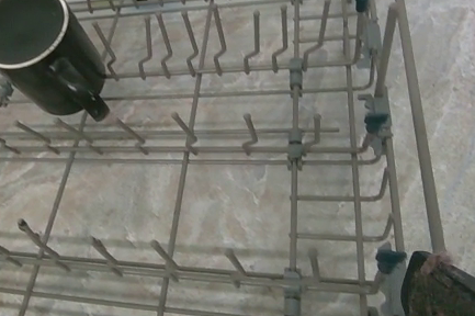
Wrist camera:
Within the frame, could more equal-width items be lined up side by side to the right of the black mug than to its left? yes
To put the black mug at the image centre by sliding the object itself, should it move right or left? right
